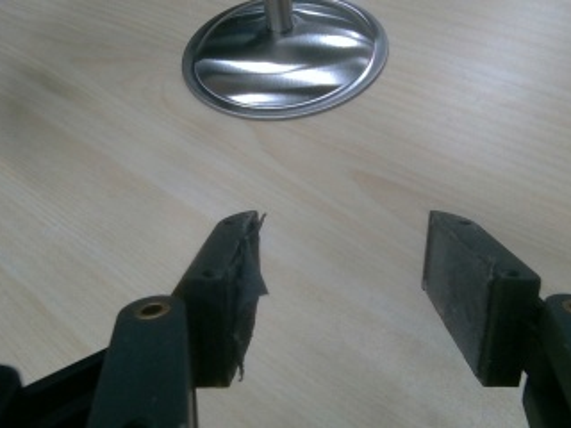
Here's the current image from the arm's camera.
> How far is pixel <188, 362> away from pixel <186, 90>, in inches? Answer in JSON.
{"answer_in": 9}
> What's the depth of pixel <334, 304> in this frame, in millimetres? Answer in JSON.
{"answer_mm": 172}
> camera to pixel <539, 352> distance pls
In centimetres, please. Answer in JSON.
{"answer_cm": 6}
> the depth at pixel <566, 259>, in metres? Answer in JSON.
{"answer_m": 0.17}
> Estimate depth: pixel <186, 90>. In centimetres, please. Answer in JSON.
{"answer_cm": 25}
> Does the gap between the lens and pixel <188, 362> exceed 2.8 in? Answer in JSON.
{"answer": false}
